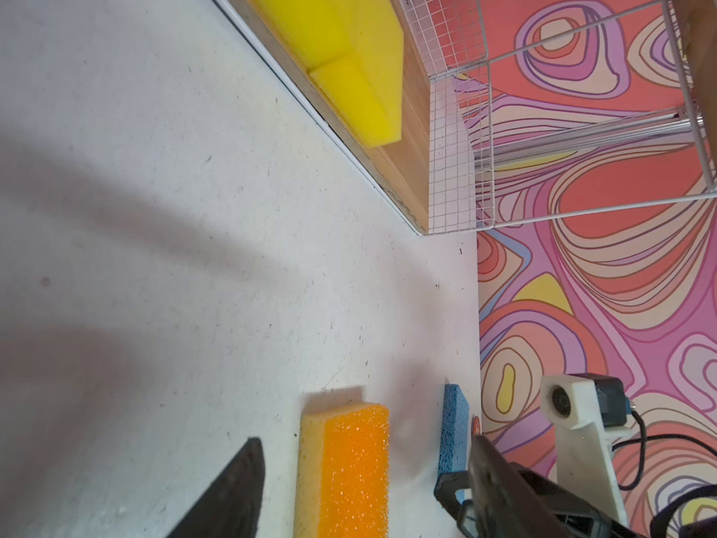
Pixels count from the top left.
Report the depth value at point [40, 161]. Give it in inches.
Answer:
3.6 inches
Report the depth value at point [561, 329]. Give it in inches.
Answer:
26.6 inches
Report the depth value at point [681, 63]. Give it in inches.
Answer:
10.9 inches
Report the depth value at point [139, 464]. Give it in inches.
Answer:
4.2 inches
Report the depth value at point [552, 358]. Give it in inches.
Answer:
26.4 inches
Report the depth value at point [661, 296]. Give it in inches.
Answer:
24.0 inches
